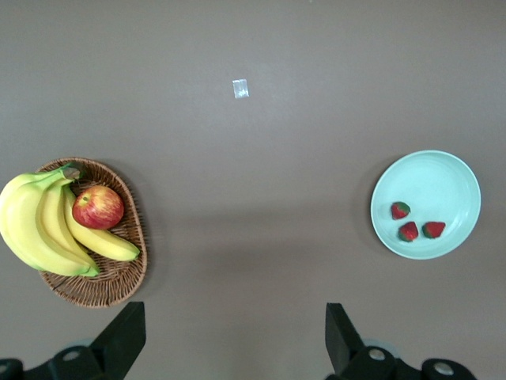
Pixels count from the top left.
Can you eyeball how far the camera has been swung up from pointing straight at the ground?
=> 9 deg
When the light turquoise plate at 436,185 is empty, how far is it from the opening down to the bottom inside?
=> 2.1 cm
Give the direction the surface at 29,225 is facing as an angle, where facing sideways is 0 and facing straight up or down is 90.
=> 39 deg
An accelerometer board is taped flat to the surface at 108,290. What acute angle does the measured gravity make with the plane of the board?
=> 59 deg
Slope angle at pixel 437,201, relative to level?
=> 1 deg
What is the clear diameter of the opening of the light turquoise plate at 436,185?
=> 18.7 cm
